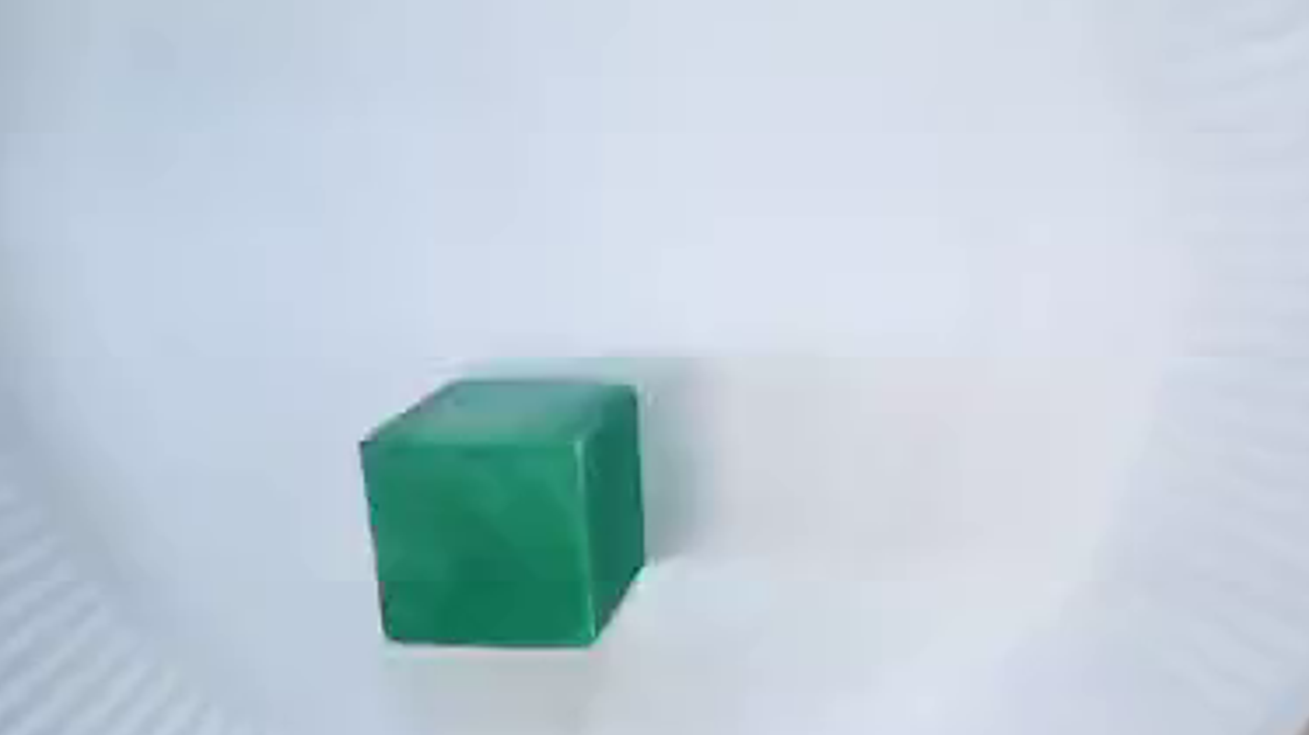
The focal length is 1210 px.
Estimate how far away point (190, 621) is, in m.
0.155
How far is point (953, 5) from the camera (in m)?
0.123
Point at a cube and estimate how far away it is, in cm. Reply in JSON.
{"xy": [502, 516], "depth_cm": 12.3}
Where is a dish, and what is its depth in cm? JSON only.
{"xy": [1121, 50], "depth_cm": 12.3}
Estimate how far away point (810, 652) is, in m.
0.149
